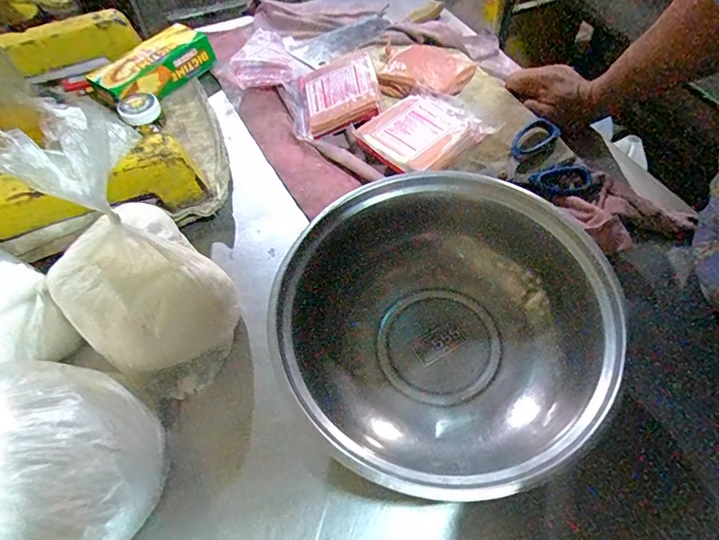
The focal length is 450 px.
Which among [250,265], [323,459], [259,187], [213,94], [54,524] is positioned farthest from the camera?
[213,94]

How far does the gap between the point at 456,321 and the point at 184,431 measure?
0.869 feet

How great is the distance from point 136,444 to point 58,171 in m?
0.199

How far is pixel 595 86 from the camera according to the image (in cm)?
54.9

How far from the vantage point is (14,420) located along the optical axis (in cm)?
27.9

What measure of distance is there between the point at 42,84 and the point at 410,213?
0.554 meters

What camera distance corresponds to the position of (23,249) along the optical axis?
1.589ft

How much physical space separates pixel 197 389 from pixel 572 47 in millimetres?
1799

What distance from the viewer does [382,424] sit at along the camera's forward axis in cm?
37.7

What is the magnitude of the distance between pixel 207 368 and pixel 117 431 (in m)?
0.114

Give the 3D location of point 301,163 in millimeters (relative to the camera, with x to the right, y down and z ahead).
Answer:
(-72, -136, 581)

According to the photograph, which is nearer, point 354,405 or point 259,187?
point 354,405

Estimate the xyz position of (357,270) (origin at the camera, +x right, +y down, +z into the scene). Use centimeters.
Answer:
(-0.1, 0.0, 43.4)

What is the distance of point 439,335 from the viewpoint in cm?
43.3

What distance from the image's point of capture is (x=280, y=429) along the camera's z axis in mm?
390

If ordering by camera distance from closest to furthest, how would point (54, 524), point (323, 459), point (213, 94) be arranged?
point (54, 524) < point (323, 459) < point (213, 94)

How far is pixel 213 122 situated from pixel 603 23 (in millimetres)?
1625

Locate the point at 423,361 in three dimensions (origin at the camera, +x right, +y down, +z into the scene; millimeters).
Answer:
(62, 87, 420)

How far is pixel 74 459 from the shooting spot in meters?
0.283

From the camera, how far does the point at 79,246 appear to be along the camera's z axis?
1.333 feet

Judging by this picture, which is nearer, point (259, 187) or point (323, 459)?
point (323, 459)

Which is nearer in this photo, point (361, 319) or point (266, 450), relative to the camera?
point (266, 450)

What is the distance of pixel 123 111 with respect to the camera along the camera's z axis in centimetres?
59.4
